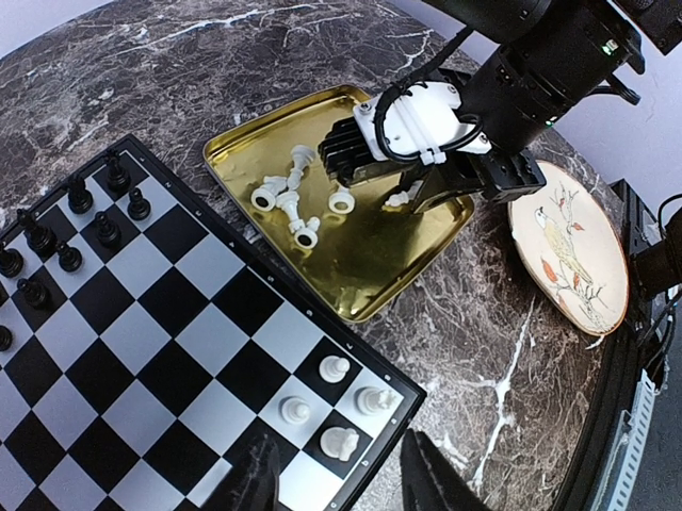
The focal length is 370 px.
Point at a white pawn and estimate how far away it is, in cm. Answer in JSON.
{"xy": [335, 367], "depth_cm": 19.2}
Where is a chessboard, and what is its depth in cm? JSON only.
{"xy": [157, 345], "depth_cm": 18.6}
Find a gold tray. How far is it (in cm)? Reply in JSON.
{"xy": [373, 250], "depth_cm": 27.0}
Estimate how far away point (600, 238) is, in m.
0.354
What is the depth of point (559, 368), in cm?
28.0
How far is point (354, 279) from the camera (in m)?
0.256
